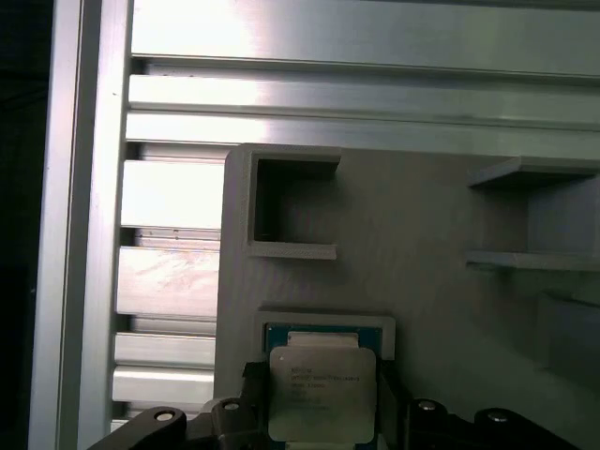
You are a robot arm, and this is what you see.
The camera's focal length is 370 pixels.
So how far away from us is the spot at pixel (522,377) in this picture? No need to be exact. 162 millimeters
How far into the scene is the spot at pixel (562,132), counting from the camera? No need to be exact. 172 millimeters
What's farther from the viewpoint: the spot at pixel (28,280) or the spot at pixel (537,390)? The spot at pixel (28,280)
